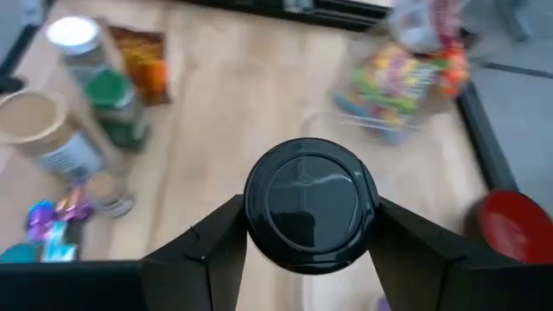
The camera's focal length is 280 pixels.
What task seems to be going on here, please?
The gripper seems to be holding up a round black object over the table, perhaps to move it.

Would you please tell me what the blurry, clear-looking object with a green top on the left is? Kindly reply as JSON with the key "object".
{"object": "jar"}

I'm curious how wide the black lid at <260, 226> is. [inches] Just the number.
1.7

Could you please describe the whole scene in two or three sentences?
A glossy black round object is in sharp focus between two dark gripper fingers, above a light wooden surface. Blurry jars and small colourful packages stand on the left, and a clear container of multicoloured items is at the upper right. A round red object is partly visible at the right edge.

